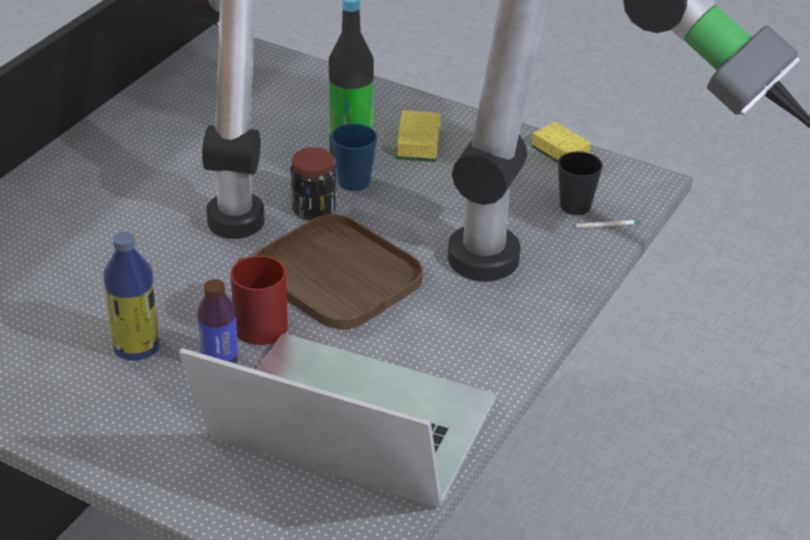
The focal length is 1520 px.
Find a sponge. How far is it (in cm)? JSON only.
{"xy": [418, 136], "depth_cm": 265.2}
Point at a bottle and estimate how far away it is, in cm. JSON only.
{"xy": [131, 301], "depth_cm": 216.4}
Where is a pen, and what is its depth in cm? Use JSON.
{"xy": [607, 224], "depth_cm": 251.1}
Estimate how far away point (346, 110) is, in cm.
258.0
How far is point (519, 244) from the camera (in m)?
2.419
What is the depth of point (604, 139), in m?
4.334
